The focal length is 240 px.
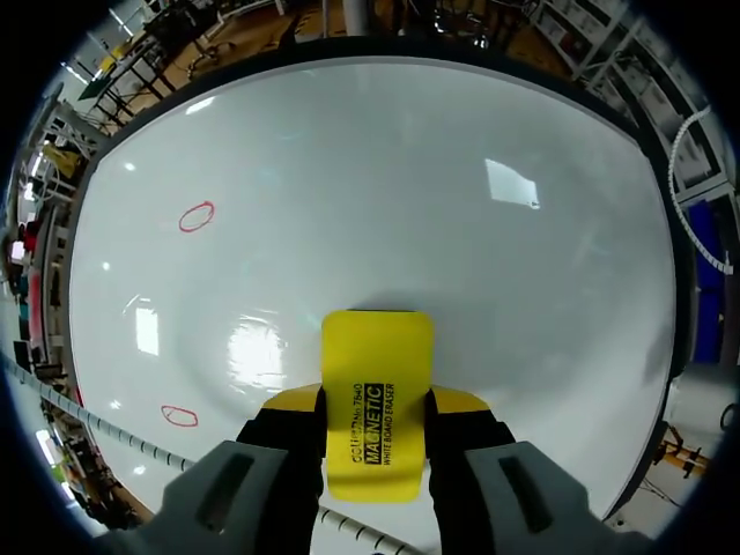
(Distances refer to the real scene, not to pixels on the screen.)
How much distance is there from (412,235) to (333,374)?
8.3 centimetres

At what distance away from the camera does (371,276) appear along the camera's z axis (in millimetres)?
130

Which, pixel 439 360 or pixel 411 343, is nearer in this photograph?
pixel 411 343

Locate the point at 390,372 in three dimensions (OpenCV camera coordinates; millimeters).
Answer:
(6, 36, 92)

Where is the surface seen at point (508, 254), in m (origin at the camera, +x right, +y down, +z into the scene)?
(0.078, -0.016, 0.128)

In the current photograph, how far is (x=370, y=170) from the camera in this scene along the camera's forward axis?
135mm

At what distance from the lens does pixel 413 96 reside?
0.140 metres

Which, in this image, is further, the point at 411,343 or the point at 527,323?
the point at 527,323

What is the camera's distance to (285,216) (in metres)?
0.135

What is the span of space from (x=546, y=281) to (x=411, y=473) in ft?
0.434

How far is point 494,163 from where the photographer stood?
13.3 cm

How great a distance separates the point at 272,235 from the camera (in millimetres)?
134

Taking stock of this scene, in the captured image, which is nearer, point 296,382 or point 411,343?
point 411,343

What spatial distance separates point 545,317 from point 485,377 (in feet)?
0.176

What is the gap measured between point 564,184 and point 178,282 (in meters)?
0.294

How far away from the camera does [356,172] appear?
0.135m

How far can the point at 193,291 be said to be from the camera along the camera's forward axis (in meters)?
0.133

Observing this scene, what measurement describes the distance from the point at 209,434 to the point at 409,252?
193 mm

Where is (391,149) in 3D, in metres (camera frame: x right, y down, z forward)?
(0.010, -0.083, 0.136)

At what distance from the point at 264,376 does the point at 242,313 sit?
4.0 centimetres

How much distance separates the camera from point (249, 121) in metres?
0.143
